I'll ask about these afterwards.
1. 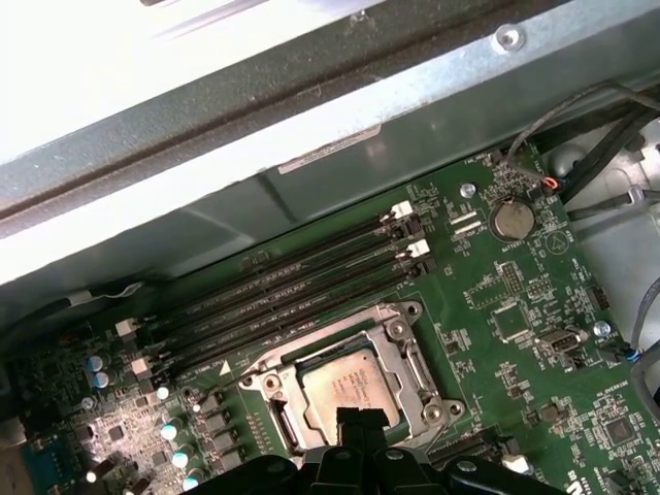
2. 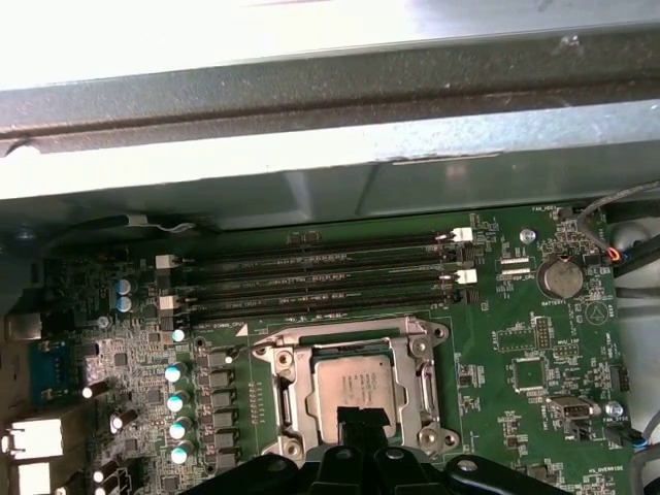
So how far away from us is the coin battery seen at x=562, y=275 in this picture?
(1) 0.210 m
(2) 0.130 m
(1) 0.210 m
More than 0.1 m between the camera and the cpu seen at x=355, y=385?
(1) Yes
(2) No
(1) Yes
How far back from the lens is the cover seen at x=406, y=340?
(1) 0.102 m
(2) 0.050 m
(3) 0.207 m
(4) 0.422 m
(3) 0.207 m
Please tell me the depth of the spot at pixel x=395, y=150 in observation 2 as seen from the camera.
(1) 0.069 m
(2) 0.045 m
(1) 0.069 m
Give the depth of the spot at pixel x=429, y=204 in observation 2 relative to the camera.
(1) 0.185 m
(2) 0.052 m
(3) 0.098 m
(1) 0.185 m
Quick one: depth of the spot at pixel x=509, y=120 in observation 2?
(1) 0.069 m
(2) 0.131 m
(1) 0.069 m
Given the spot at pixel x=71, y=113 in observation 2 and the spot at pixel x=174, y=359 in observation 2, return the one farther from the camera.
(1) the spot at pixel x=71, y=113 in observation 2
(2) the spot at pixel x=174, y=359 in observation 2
(2) the spot at pixel x=174, y=359 in observation 2
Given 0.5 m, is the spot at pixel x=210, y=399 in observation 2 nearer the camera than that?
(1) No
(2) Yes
(2) Yes
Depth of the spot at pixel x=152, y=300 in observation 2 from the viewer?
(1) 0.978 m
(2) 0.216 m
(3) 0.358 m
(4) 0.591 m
(2) 0.216 m
